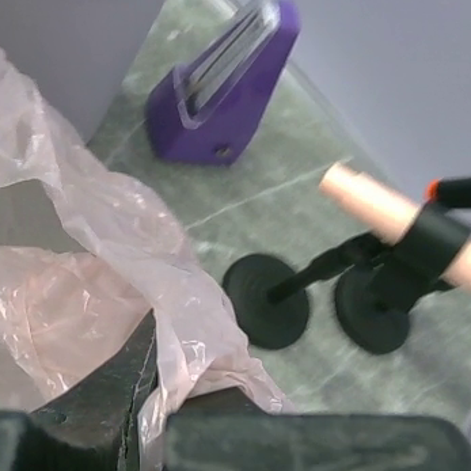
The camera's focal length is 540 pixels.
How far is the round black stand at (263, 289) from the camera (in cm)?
59.6
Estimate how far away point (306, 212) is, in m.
0.669
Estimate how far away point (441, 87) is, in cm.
63.1
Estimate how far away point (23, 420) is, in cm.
3.5
